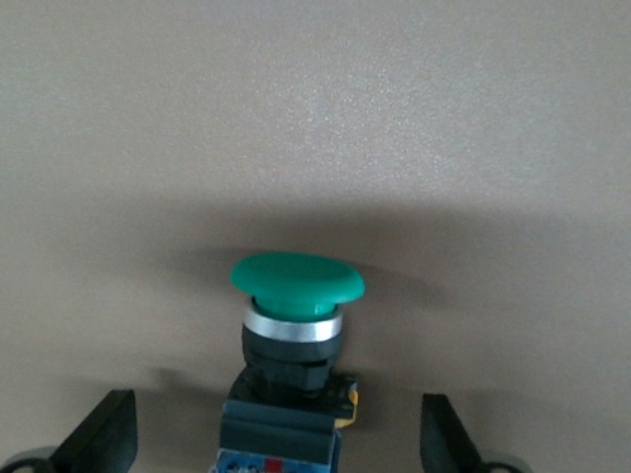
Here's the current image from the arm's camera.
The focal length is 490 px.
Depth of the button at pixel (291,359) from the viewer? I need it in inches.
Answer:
It's roughly 5.4 in from the lens.
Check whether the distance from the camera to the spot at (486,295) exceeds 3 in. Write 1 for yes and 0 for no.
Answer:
1
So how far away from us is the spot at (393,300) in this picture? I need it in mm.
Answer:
It's roughly 159 mm from the lens.
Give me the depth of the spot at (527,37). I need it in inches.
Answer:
Its depth is about 5.7 in.
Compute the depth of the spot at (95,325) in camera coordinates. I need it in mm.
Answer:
172 mm or so.
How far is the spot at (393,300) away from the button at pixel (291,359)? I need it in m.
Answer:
Close to 0.041 m.
